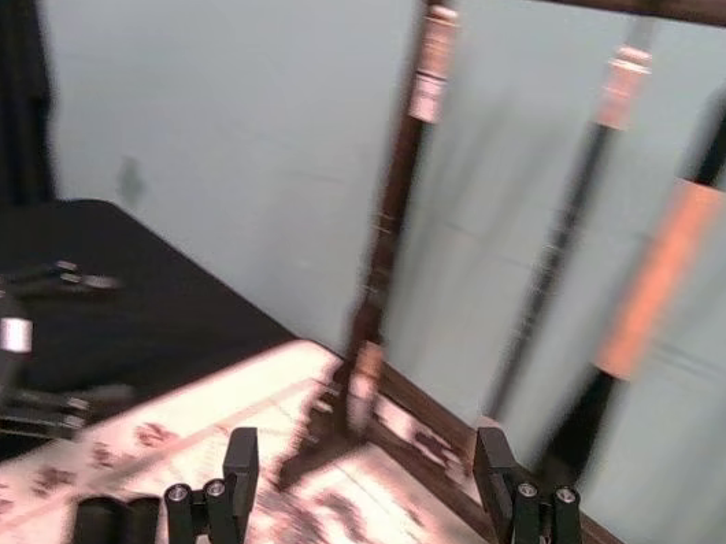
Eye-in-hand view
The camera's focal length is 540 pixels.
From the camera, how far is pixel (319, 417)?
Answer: 367 millimeters
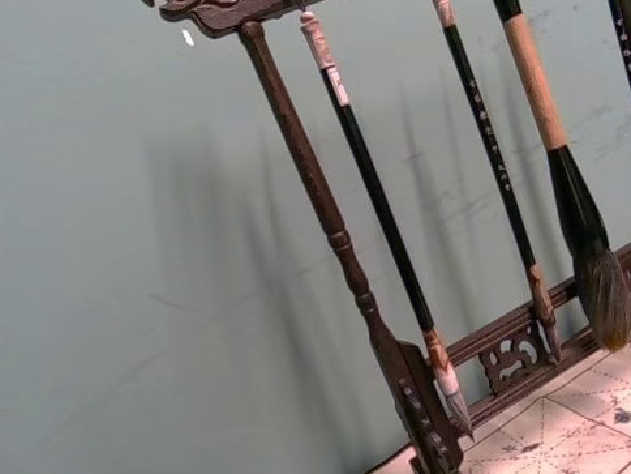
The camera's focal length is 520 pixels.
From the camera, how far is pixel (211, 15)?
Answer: 355 millimeters
